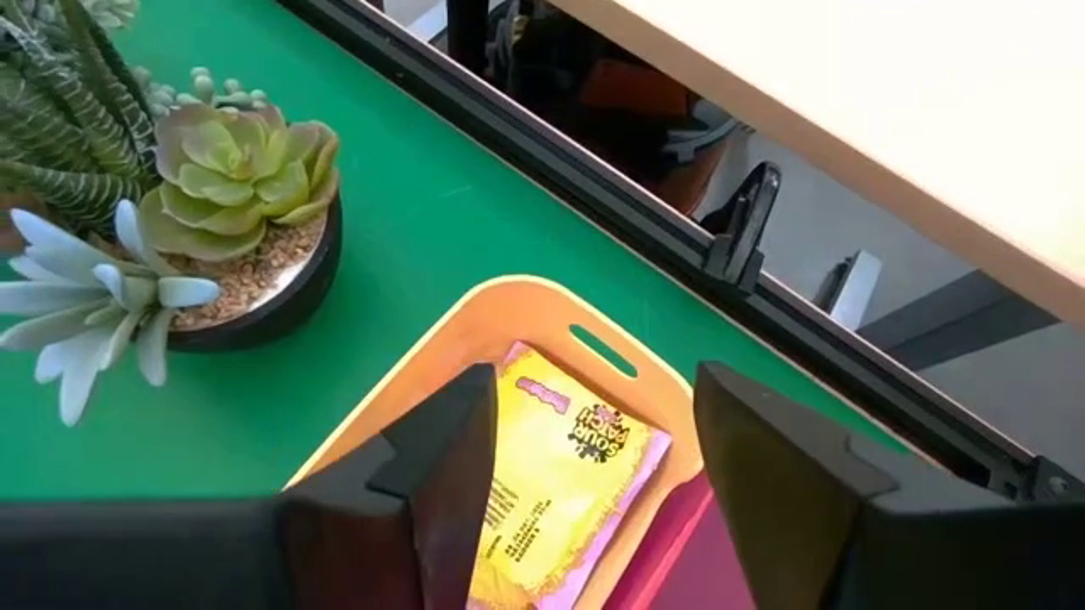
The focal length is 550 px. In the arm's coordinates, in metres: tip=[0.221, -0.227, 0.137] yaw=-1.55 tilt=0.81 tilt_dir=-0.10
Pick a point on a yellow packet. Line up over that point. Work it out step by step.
Yellow packet: at (560, 483)
Spot straight below the gripper: (535, 484)
Gap right in the image ~ 0.010 m
Gap up in the image ~ 0.000 m
Image right, in the arm's axes = (cos(yaw), sin(yaw)) = (cos(-1.55), sin(-1.55)) = (0.021, -1.000)
Image up, in the arm's axes = (-sin(yaw), cos(yaw)) = (1.000, 0.021)
Move = gap right * image right + gap up * image up = 0.010 * (0.021, -1.000) + 0.000 * (1.000, 0.021) = (0.000, -0.010) m
New position = tip + move = (0.221, -0.227) + (0.000, -0.010) = (0.221, -0.237) m
Length of the move = sqrt(0.000**2 + (-0.010)**2) = 0.010 m
Already lined up (within 0.02 m)? 0.010 < 0.02, so yes
